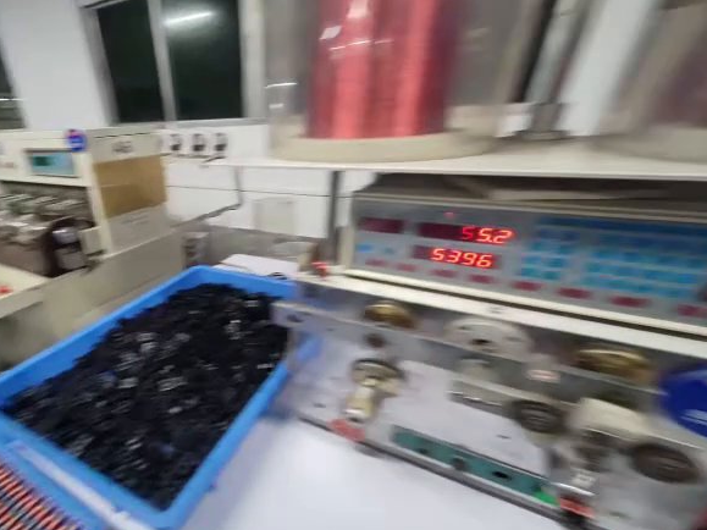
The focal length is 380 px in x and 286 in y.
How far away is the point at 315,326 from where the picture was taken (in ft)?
1.27

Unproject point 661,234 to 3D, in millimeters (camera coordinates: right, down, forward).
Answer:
(189, -28, 323)

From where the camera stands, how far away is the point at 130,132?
103.3 cm

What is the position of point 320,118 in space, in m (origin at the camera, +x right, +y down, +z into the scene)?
(-0.034, -0.195, 0.383)

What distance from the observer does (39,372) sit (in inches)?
20.00

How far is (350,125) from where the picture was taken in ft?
1.28

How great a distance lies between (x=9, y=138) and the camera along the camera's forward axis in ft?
3.10

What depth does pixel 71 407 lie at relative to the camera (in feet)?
1.57

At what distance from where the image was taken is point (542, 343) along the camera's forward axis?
0.37 metres

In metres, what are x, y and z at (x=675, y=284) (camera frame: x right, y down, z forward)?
(0.206, 0.015, 0.342)

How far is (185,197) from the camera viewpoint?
180.7 cm

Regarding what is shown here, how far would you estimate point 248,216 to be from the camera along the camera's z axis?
1.83 metres
